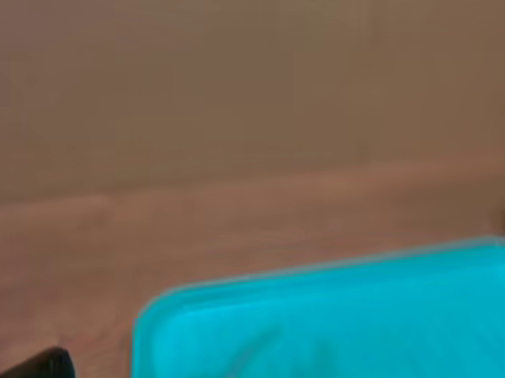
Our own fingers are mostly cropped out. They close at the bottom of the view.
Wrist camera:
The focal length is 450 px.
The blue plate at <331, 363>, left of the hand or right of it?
Right.

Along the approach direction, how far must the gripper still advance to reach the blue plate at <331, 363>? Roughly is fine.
21 centimeters.

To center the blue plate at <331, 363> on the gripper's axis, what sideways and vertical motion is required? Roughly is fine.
Right 3 centimeters / down 20 centimeters.

